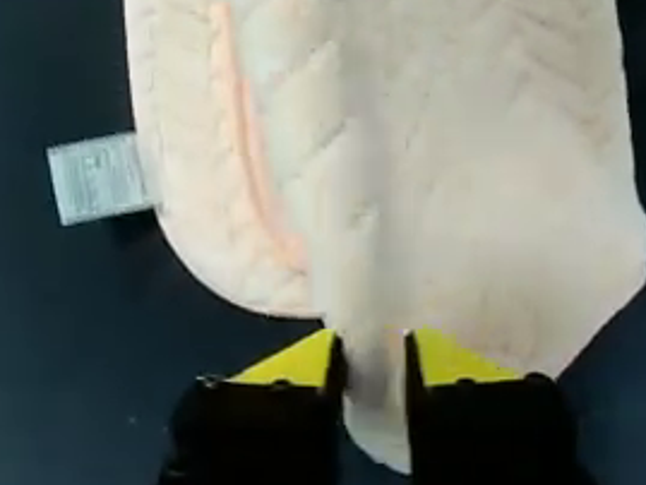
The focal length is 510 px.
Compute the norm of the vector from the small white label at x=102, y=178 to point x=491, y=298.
It comes to 16.2 cm.
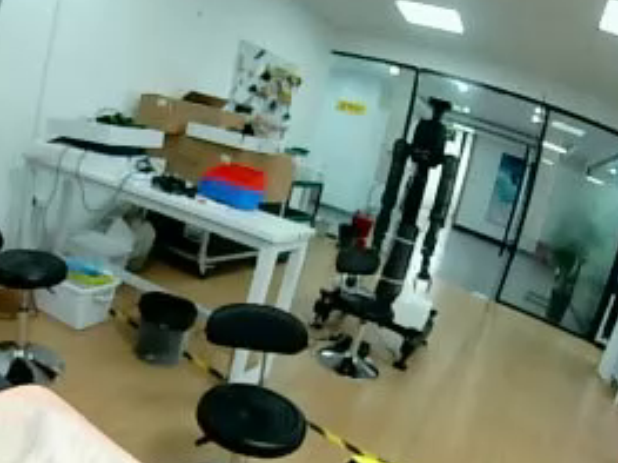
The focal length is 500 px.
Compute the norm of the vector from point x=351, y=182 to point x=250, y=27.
It comes to 177.3 cm.
